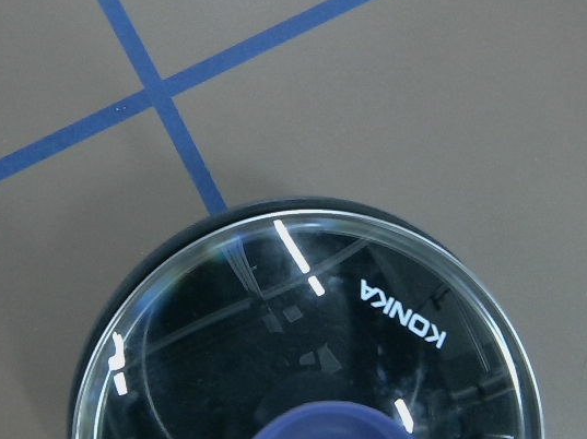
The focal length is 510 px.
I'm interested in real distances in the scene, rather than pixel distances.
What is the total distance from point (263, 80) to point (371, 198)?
86 mm

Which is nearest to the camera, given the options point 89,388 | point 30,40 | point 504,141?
point 89,388

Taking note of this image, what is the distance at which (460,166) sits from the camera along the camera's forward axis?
11.19 inches

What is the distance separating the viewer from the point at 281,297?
211 millimetres

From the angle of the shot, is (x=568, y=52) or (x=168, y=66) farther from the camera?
(x=568, y=52)

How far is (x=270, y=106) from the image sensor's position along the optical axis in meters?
0.272

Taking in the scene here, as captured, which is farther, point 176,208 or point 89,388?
point 176,208

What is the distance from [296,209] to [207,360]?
0.242 ft

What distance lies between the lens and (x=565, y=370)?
11.63 inches

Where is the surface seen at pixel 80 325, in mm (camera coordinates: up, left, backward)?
(-56, 112, -265)

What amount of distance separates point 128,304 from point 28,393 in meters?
0.120

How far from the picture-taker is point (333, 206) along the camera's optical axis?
0.200 m

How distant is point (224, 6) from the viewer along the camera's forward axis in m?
0.267

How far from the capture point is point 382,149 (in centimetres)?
27.9

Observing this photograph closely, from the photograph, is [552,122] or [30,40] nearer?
[30,40]

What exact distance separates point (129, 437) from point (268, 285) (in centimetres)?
8.4

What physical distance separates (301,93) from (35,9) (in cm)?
14.4

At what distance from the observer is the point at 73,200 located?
0.861ft

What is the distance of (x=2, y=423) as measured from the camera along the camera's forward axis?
0.262 meters

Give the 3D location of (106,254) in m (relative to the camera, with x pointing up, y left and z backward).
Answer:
(-0.019, 0.098, -0.265)

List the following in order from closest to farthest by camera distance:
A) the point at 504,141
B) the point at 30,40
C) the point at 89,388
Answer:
1. the point at 89,388
2. the point at 30,40
3. the point at 504,141

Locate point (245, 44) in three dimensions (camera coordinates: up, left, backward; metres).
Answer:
(0.094, 0.026, -0.269)

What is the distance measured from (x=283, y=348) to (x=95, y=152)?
14.3 cm
